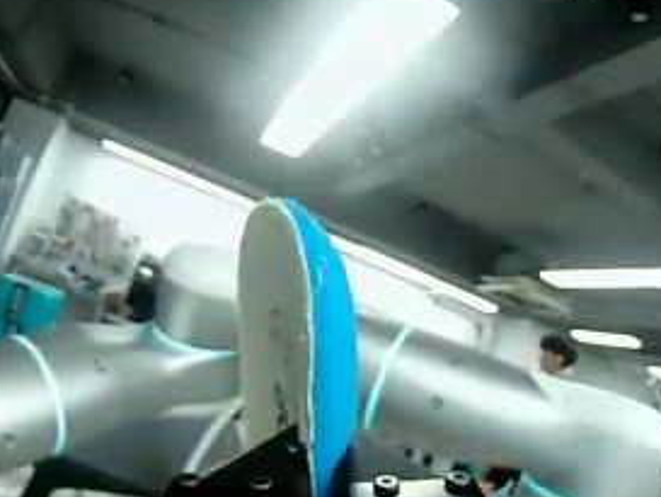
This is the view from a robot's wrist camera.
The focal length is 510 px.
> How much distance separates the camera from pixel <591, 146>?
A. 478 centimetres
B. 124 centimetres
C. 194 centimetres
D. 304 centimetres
D
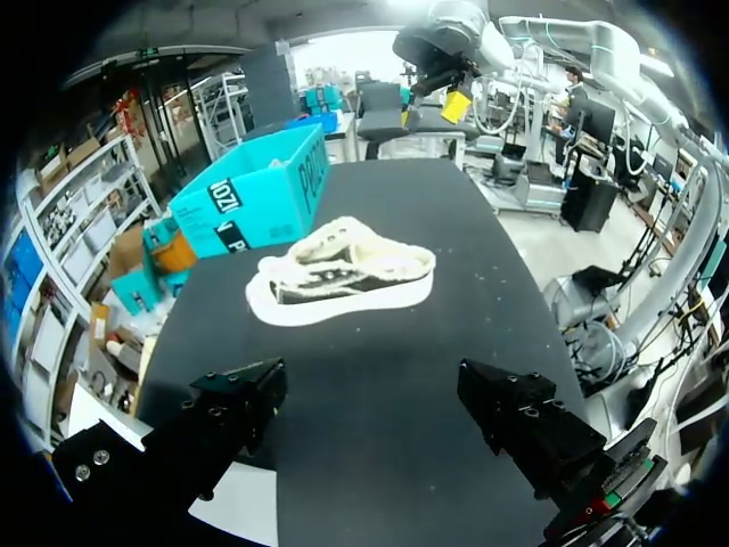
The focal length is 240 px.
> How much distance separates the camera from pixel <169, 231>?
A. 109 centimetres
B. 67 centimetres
A
